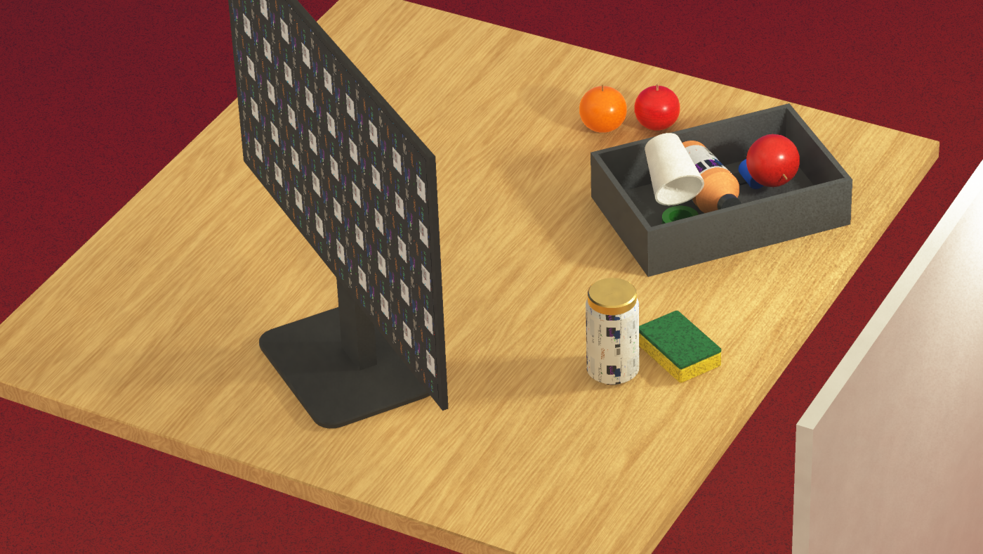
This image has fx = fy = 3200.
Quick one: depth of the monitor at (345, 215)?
About 3.95 meters
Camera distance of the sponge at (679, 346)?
About 4.11 meters
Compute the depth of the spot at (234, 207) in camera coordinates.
About 4.43 meters
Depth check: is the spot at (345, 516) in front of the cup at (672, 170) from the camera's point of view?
Nope
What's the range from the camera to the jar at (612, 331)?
About 4.04 meters
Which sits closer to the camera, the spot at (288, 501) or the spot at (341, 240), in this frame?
The spot at (341, 240)
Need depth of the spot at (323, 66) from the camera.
About 3.86 meters
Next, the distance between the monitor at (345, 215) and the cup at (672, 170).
About 0.54 meters
